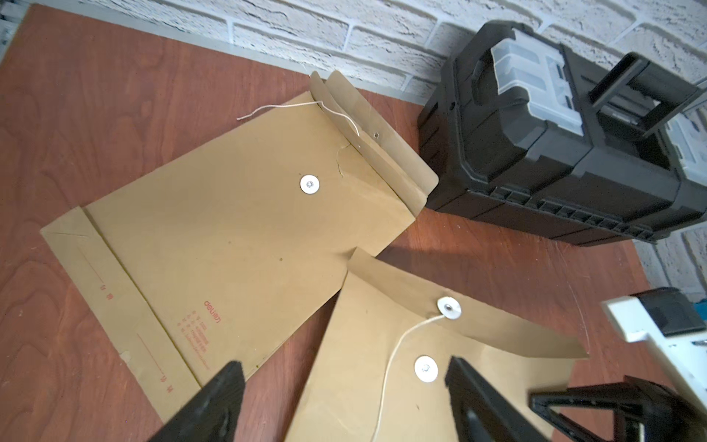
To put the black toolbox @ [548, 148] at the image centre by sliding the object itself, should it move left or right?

left

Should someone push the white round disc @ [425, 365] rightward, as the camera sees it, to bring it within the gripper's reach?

no

